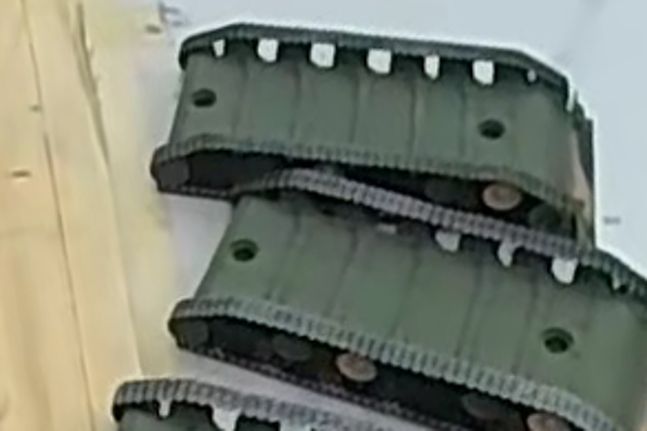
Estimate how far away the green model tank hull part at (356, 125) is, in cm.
32.6
